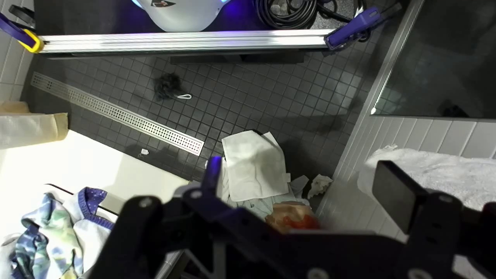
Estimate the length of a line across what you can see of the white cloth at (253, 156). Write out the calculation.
Actual size: about 30.6 cm
Edge pixels: (250, 130), (260, 198)
Size in pixels = sqrt((260 - 250)^2 + (198 - 130)^2) = 69 px
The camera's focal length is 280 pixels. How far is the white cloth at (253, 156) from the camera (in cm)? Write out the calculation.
Distance = focal length * actual size / size in pixels = 280 * 30.6 / 69 = 124.2 cm
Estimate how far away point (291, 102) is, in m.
1.311
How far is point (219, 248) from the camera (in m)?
0.096
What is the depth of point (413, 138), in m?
0.740
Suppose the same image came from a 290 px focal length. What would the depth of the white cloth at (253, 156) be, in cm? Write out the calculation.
Distance = focal length * actual size / size in pixels = 290 * 30.6 / 69 = 128.6 cm
